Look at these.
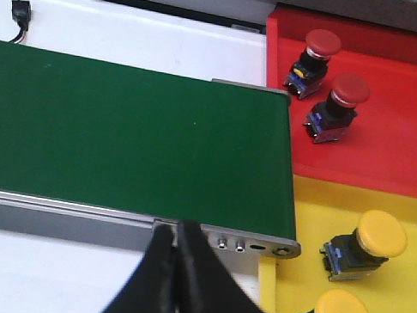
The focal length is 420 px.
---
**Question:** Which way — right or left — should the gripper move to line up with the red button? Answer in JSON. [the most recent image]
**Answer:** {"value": "right"}

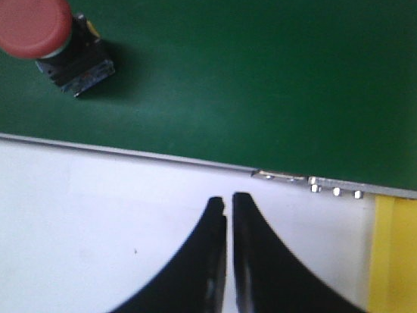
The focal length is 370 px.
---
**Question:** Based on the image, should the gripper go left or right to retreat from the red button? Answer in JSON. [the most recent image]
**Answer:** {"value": "right"}

